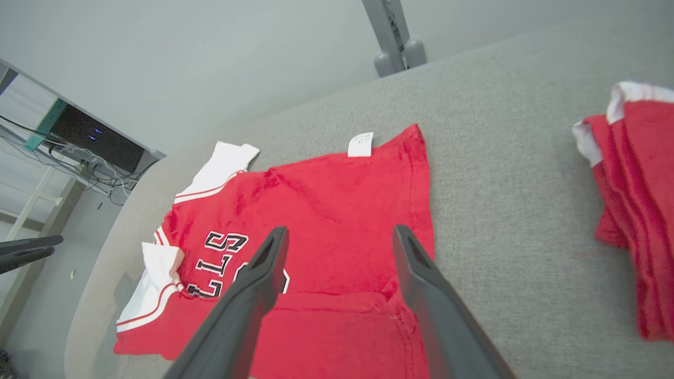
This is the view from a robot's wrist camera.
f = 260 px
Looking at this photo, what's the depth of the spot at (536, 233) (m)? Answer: Maybe 0.180 m.
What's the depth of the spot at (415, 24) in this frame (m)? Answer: The camera is 0.521 m from the spot at (415, 24).
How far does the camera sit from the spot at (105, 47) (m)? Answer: Roughly 0.627 m.
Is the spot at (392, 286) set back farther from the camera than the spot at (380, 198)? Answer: No.
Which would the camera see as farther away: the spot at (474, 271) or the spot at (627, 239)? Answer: The spot at (474, 271).
